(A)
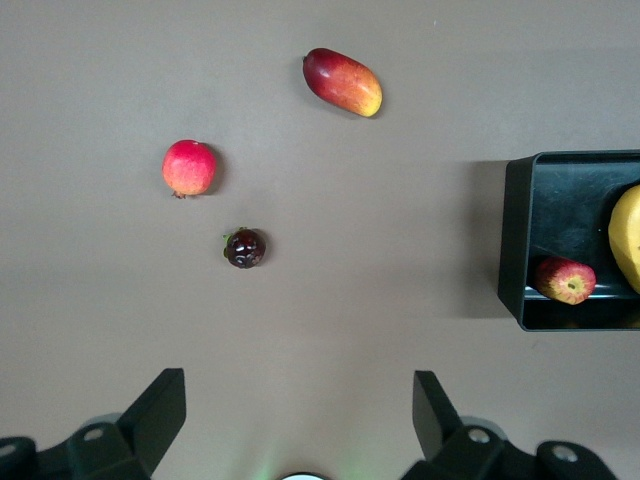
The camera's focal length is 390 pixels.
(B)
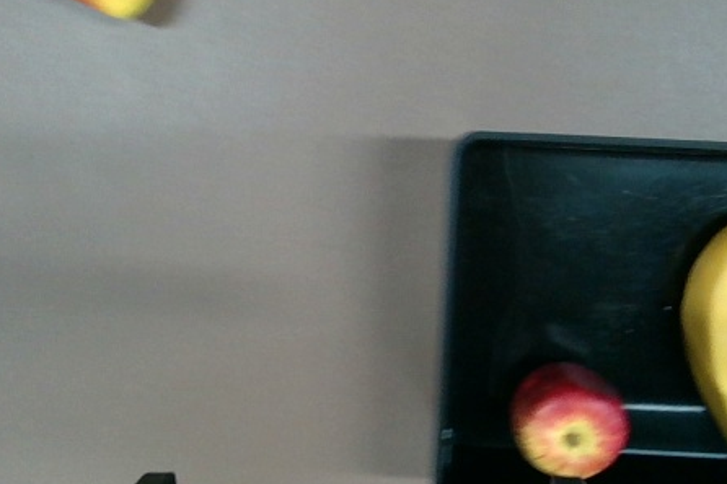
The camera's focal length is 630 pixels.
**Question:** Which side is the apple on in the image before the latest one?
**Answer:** right

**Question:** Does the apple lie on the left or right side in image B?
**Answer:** right

